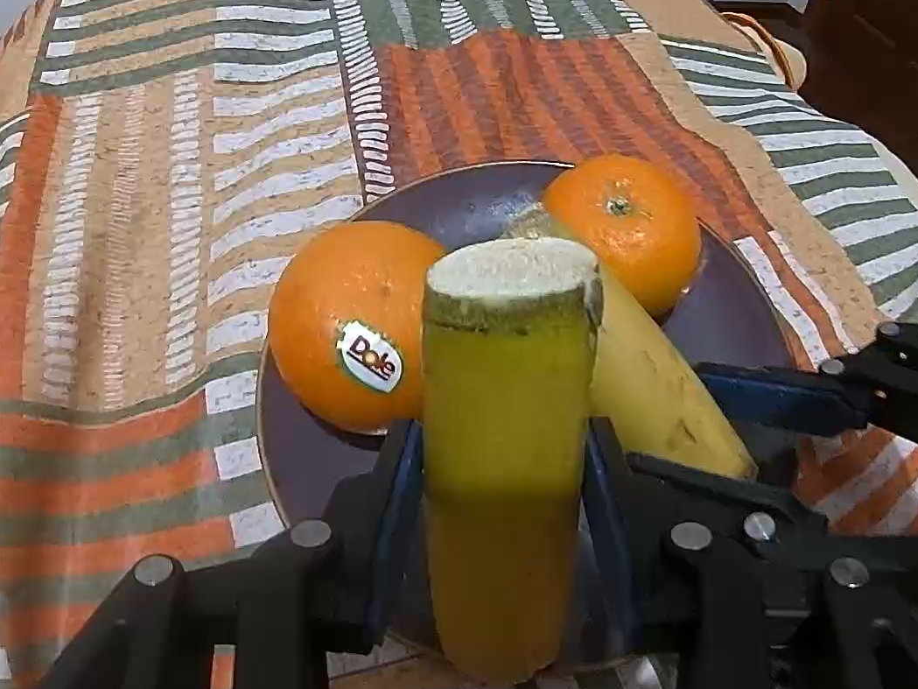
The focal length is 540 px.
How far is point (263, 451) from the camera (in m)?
0.156
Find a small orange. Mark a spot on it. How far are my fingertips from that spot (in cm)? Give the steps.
Where the fingertips would meet: pixel (503, 437), depth ≈ 13.1 cm
Small orange: pixel (345, 306), depth ≈ 14.1 cm
Forward = object depth − fingertip depth = 14.1 − 13.1 = 1.0 cm
Right of the fingertips ≈ -4.3 cm
Down from the fingertips ≈ -3.2 cm
Straight-line distance = √(forward² + right² + down²) = √(1.0² + (-4.3)² + (-3.2)²) = 5.5 cm
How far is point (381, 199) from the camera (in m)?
0.213
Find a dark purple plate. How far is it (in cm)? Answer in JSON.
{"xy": [724, 319], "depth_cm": 20.1}
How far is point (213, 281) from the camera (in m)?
0.203
